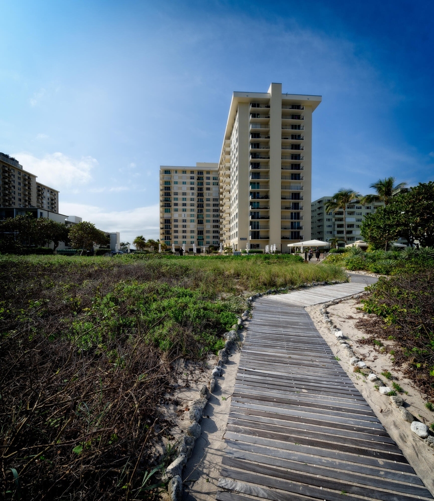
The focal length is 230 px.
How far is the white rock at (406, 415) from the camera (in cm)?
299.4
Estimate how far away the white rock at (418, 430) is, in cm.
279.1
